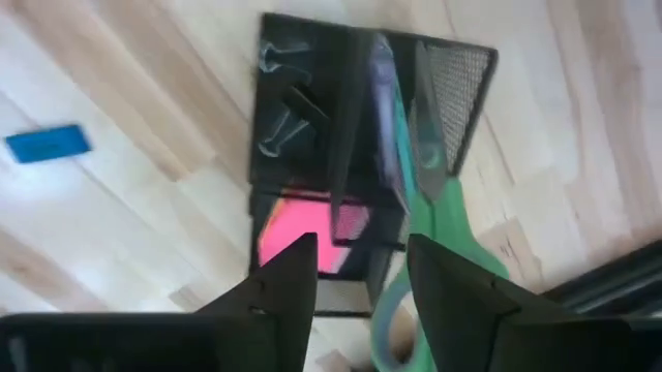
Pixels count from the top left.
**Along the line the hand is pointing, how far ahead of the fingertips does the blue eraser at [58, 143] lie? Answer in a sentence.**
The blue eraser at [58, 143] lies ahead of the gripper tips, along the gripper axis, by 13.4 cm.

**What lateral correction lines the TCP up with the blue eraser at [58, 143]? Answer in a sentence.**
The lateral move that lines the hand up with the blue eraser at [58, 143] is 20.3 cm left.

